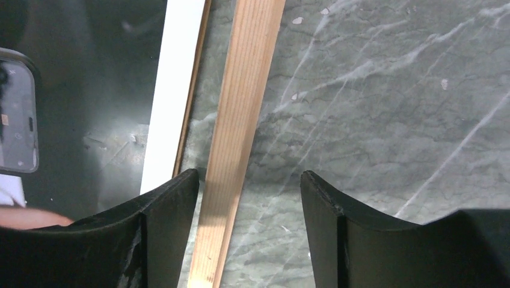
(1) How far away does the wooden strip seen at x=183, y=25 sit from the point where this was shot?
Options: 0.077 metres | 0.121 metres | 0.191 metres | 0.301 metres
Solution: 0.121 metres
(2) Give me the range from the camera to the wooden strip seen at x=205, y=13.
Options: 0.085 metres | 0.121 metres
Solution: 0.121 metres
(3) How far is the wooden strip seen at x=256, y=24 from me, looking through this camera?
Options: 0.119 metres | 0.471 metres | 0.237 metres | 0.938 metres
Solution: 0.119 metres
